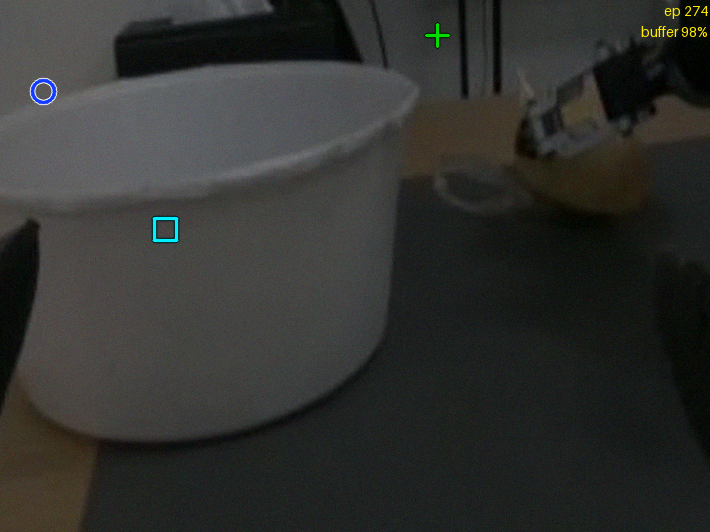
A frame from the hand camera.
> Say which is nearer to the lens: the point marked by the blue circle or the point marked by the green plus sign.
the point marked by the blue circle
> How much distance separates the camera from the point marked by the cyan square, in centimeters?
28.9 centimeters
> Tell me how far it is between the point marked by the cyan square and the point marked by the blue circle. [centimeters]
59.9 centimeters
